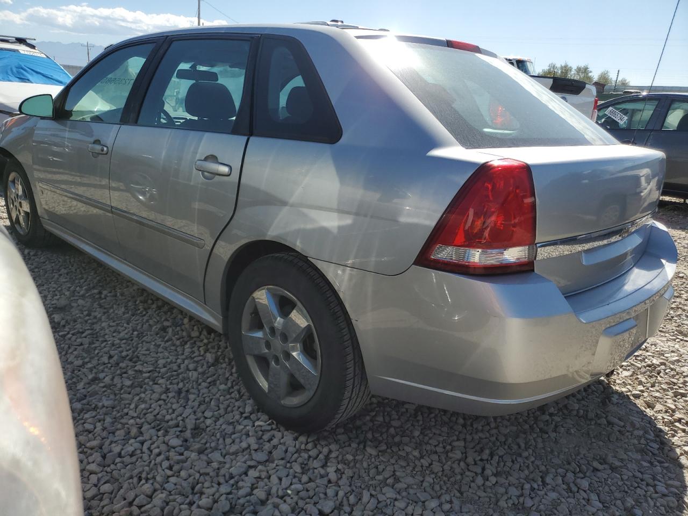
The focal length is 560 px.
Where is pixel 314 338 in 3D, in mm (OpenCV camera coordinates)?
(-112, 303, 2127)

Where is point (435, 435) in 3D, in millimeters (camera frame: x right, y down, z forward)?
(391, 762, 2424)

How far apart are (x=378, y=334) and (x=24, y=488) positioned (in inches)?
49.2

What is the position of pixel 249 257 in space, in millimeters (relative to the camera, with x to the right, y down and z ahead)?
(-402, -1, 2393)

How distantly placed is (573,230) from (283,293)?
1056 mm

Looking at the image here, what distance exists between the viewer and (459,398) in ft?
6.04

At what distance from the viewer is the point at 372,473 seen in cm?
215

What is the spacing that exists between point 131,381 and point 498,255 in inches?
74.1

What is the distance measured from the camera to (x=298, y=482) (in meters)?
2.08

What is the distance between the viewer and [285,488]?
2049mm

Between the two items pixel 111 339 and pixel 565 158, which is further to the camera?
pixel 111 339

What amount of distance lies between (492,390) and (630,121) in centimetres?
792

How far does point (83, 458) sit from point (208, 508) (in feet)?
1.88

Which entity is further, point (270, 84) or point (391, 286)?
point (270, 84)

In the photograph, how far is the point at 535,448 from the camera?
7.83ft

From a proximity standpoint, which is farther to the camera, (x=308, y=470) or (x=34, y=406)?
(x=308, y=470)

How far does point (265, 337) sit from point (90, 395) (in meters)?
0.91

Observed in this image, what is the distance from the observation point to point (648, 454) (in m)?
2.38

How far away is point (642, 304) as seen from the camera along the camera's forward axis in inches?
80.8

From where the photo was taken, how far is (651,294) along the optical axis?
2.12 metres

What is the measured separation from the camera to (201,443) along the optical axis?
2.29 metres

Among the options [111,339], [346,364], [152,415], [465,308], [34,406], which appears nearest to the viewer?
[34,406]

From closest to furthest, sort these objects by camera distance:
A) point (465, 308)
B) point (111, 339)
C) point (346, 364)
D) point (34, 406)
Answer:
point (34, 406)
point (465, 308)
point (346, 364)
point (111, 339)
